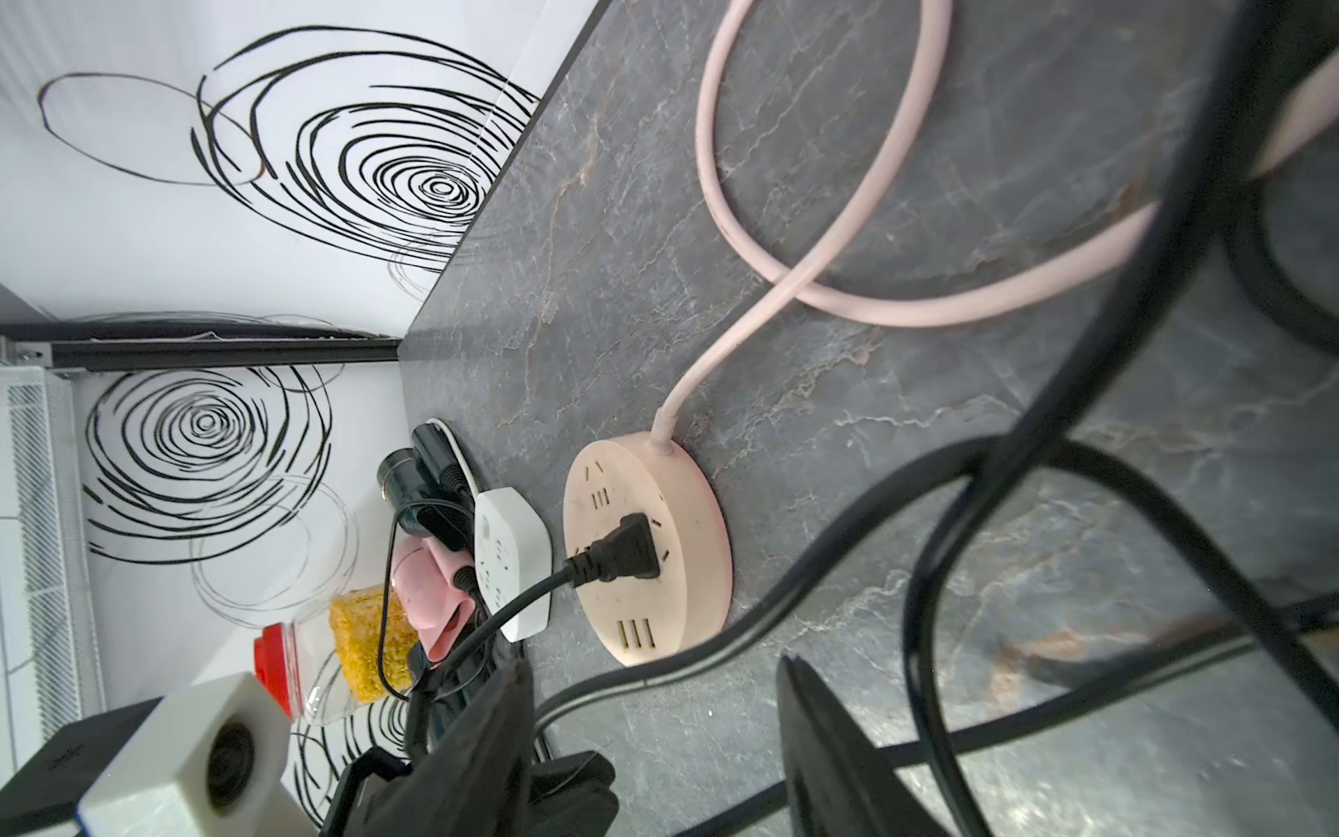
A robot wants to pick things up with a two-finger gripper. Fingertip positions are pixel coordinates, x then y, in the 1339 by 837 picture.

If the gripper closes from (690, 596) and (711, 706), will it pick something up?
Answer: Yes

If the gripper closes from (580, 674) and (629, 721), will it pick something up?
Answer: No

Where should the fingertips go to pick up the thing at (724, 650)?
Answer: [[702, 598], [743, 688]]

